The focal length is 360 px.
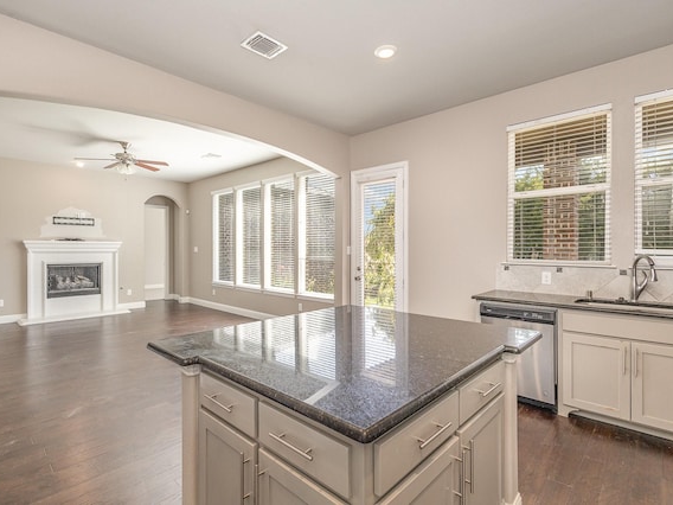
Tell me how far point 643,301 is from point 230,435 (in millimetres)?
3304

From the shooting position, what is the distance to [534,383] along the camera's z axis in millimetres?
3042

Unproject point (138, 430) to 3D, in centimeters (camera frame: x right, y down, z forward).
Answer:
(-149, 134, 264)

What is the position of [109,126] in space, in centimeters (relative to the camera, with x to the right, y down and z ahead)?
(-295, -164, 456)

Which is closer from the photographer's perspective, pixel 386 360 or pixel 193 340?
pixel 386 360

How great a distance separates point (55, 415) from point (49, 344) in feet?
8.95

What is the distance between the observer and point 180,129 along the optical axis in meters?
4.74

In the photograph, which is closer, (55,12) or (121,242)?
(55,12)

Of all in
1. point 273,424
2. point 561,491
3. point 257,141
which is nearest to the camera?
point 273,424

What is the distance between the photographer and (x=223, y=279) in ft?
25.9

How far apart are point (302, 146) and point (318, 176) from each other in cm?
150

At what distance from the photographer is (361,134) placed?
491 cm

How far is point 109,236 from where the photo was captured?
7611mm

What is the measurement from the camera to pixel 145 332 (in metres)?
5.71

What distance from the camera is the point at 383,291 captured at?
184 inches

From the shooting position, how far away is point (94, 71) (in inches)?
107

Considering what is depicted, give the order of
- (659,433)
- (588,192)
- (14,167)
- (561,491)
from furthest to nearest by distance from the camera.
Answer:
1. (14,167)
2. (588,192)
3. (659,433)
4. (561,491)

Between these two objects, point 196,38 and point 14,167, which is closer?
point 196,38

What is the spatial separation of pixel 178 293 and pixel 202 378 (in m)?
8.52

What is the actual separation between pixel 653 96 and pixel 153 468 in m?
4.56

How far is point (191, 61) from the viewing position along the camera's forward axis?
9.67 feet

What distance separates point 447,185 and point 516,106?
994 millimetres

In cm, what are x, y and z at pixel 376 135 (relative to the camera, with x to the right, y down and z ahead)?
(52, -154, 474)
